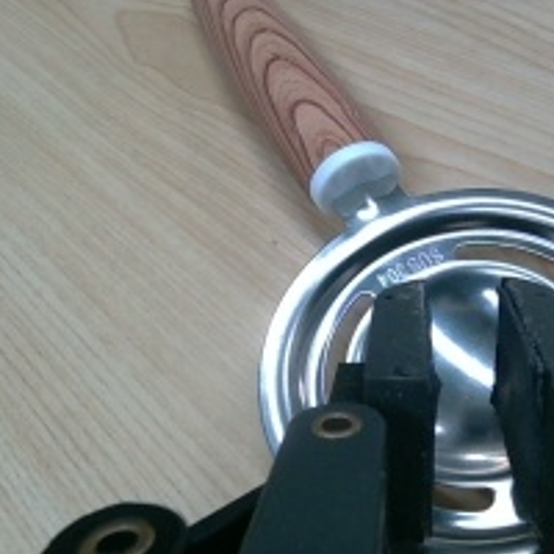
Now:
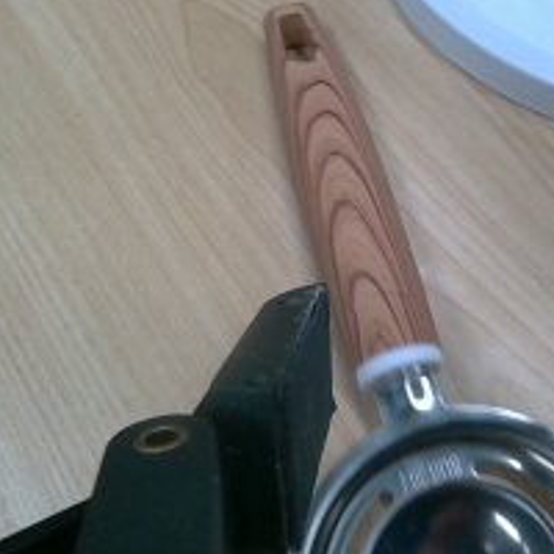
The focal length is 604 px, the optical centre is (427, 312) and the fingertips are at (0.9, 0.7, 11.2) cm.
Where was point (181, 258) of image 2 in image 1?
[143, 202]
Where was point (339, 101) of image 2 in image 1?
[257, 0]
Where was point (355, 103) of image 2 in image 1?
[278, 6]
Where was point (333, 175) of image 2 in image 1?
[260, 46]
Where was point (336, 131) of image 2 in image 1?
[258, 18]
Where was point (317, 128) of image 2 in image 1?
[240, 22]
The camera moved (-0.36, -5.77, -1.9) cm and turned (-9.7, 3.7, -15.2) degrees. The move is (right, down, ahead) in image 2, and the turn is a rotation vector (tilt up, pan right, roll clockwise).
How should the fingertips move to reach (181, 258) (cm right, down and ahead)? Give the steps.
Same point in image 1: (143, 202)
Lens distortion: small
Corrected for the turn = (143, 202) rotated by (9.7, -3.7, 15.2) degrees = (133, 3)
Disparity in y = 3 - 258 = -255 px
Pixels from centre = 3 - 312 = -309 px
Depth = (focal length * move down - pixels from centre * move ahead) / disparity = (604 * (-5.77) - (-309) * (-1.9)) / (-255) = (-3485.08 - 587.1) / (-255) = -4072.18 / (-255) = 16.0 cm
Right of the camera = (x - centre x) * depth / focal length = (181 - 427) * 16.0 / 604 = -6.5 cm
Down from the camera = (y - centre y) * depth / focal length = (258 - 312) * 16.0 / 604 = -1.4 cm
Offset = (right, down, depth) - fingertips = (-6.5, -1.4, 16.0) - (0.9, 0.7, 11.2) = (-7.4, -2.1, 4.8) cm
Between the fingers? no
